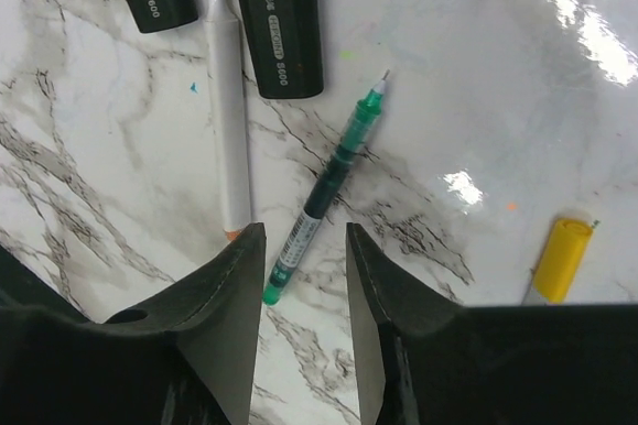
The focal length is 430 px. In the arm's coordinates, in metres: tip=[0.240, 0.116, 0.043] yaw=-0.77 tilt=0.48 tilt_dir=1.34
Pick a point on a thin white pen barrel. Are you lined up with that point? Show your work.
Thin white pen barrel: at (223, 31)
Spot straight below the gripper: (322, 199)
Error right in the image ~ -0.035 m
Error up in the image ~ 0.062 m
Image right, in the arm's axes = (cos(yaw), sin(yaw)) = (cos(-0.77), sin(-0.77)) = (0.718, -0.696)
Image up, in the arm's axes = (-sin(yaw), cos(yaw)) = (0.696, 0.718)
Move = error right * image right + error up * image up = -0.035 * (0.718, -0.696) + 0.062 * (0.696, 0.718) = (0.018, 0.069) m
Target = tip + move = (0.240, 0.116) + (0.018, 0.069) = (0.258, 0.185) m
Length of the move = sqrt(0.018**2 + 0.069**2) = 0.071 m
Lined up (within 0.02 m)? 0.071 >= 0.02, so no
